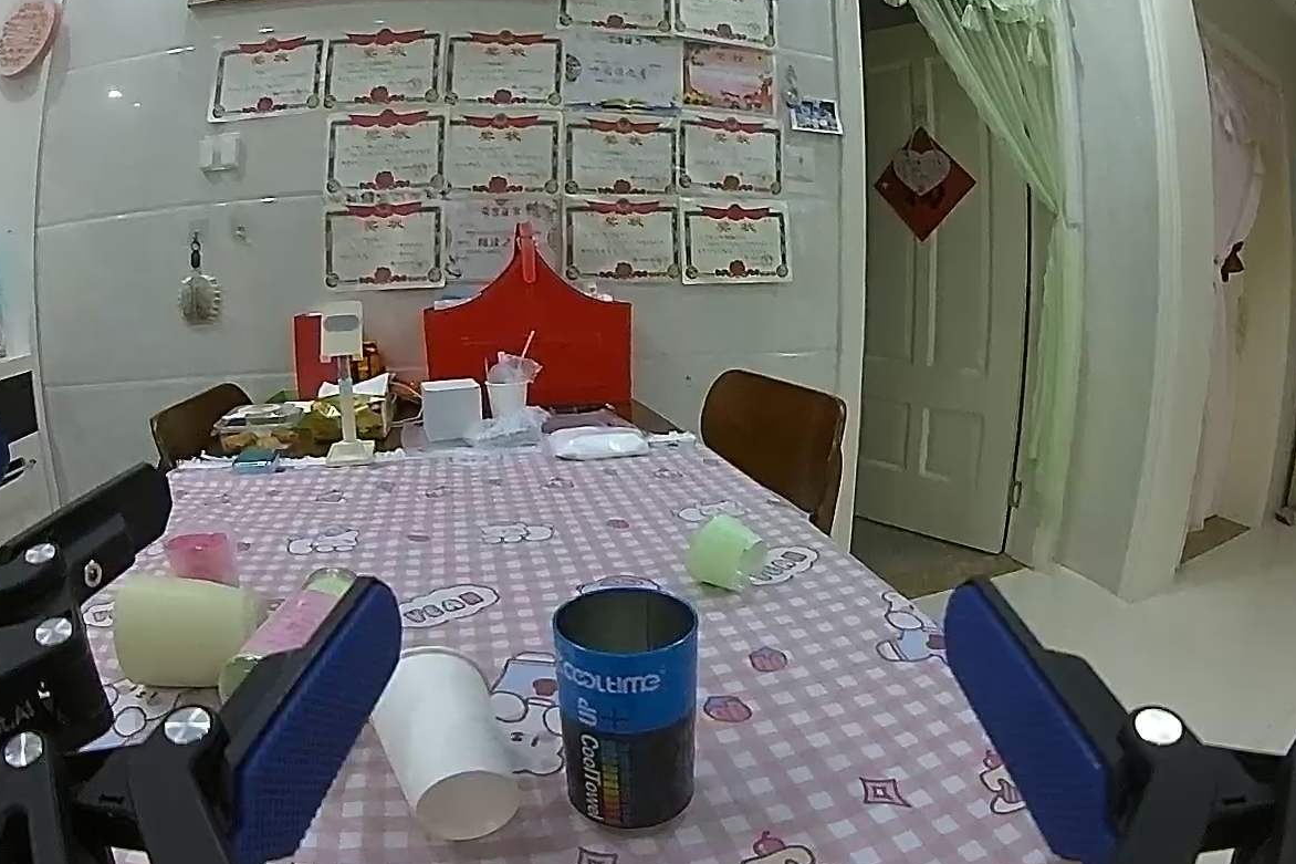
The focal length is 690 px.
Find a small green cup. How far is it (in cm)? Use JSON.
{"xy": [725, 553], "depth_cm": 54.3}
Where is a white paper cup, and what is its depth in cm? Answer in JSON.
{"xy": [442, 742], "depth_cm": 27.5}
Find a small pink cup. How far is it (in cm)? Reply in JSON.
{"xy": [204, 558], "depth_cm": 43.5}
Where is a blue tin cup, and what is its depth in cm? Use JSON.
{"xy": [633, 768], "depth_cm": 27.5}
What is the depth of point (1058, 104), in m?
1.839
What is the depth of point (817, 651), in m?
0.460
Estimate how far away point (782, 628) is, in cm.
49.6
